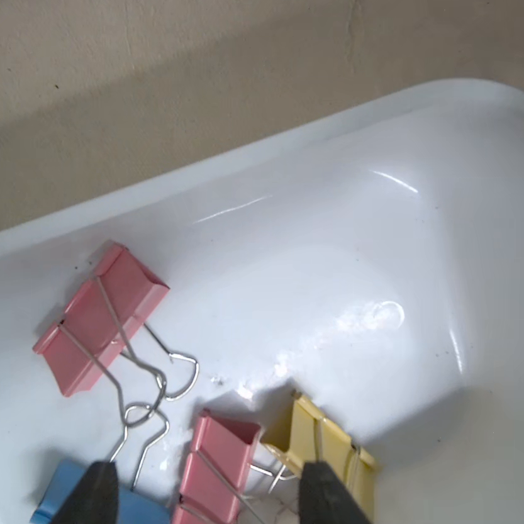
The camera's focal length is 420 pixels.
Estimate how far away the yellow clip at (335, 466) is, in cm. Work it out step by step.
Real span ≈ 5.2 cm
Endpoints: (282, 419), (373, 499)
Apparent span = √((373 − 282)² + (499 − 419)²) = 121 px
Depth = focal length × real span ÷ apparent span = 420 × 5.2 ÷ 121 = 18.0 cm
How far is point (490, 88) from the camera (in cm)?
11.3
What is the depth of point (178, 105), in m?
0.163
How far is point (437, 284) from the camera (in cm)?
18.2
